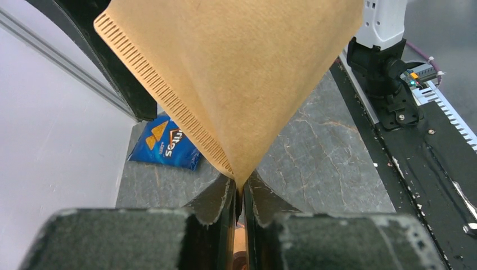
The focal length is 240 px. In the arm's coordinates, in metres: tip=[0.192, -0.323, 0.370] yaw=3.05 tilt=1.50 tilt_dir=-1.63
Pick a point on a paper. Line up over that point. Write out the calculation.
Paper: at (229, 59)
Going straight down, the gripper lands at: (239, 165)
Error right in the image ≈ 0.031 m (measured parallel to the ground, though from here the point appears left of the landing spot)
Error up in the image ≈ 0.010 m
Image right, in the arm's axes = (cos(yaw), sin(yaw)) = (cos(3.05), sin(3.05)) = (-0.996, 0.091)
Image up, in the arm's axes = (-sin(yaw), cos(yaw)) = (-0.091, -0.996)
Move = error right · image right + error up · image up = 0.031 · (-0.996, 0.091) + 0.010 · (-0.091, -0.996) = (-0.032, -0.007) m
New position = tip + move = (0.192, -0.323) + (-0.032, -0.007) = (0.160, -0.330) m
Distance to move = √((-0.032)² + (-0.007)²) = 0.033 m
Lined up already (within 0.02 m)? 0.033 ≥ 0.02, so no
